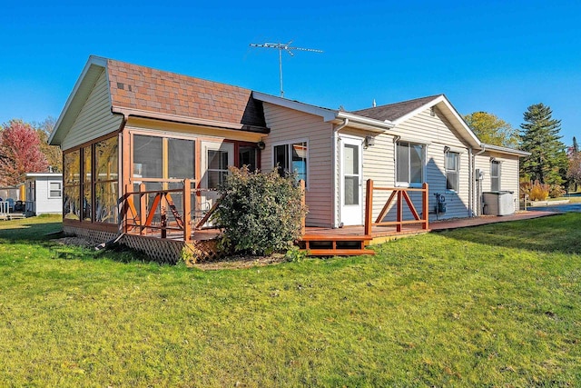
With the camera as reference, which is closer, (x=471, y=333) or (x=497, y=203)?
(x=471, y=333)

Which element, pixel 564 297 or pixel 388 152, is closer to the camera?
pixel 564 297

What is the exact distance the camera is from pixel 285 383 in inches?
109

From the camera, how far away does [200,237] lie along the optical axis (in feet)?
23.1

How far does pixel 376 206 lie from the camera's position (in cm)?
1007

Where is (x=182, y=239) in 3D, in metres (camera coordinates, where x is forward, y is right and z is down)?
(6.81, -1.92, 0.81)

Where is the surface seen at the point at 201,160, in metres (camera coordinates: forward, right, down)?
(9.08, -2.12, -0.80)

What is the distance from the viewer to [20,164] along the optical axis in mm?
33062

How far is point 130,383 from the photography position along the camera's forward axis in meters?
2.70

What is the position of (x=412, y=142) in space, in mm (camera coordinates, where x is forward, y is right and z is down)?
(10906, 3486, -1477)

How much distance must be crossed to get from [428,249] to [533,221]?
5.85 meters

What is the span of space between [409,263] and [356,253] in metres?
0.97

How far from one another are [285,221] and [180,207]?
11.2 feet

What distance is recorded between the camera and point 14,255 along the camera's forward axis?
7477 mm

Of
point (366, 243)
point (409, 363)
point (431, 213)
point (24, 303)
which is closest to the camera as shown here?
point (409, 363)

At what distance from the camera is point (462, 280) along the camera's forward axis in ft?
17.4

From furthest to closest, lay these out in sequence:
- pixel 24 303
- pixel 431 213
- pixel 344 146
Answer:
pixel 431 213
pixel 344 146
pixel 24 303

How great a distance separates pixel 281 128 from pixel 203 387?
761cm

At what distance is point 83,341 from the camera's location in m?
3.33

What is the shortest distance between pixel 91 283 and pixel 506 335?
16.4 ft

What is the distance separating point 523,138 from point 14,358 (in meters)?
49.1

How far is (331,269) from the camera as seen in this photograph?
5824mm

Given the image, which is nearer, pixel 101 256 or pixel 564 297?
pixel 564 297
